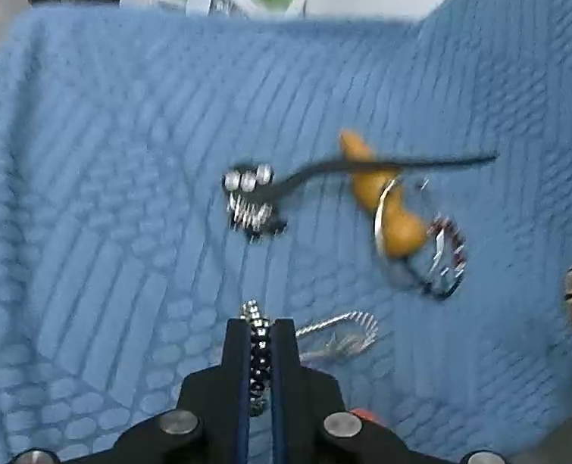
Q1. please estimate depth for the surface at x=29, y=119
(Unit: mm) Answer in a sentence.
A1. The surface at x=29, y=119 appears at a camera distance of 216 millimetres.

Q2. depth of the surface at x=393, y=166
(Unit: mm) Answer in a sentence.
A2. The z-distance from the camera to the surface at x=393, y=166 is 258 millimetres.

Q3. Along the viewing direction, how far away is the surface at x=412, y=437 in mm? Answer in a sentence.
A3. The surface at x=412, y=437 has a depth from the camera of 214 millimetres.

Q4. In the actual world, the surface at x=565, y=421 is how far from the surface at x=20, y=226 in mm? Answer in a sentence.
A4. The actual distance between the surface at x=565, y=421 and the surface at x=20, y=226 is close to 347 millimetres.

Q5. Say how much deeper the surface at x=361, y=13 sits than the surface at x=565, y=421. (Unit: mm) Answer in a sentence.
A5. The depth gap between the surface at x=565, y=421 and the farther surface at x=361, y=13 is 388 millimetres.

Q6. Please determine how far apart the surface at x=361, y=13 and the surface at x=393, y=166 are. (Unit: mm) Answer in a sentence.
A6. Going straight from the surface at x=361, y=13 to the surface at x=393, y=166 covers 489 millimetres.

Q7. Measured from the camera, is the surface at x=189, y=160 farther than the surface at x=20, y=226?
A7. yes

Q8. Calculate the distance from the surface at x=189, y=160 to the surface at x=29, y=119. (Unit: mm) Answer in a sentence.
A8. The surface at x=189, y=160 and the surface at x=29, y=119 are 92 millimetres apart.

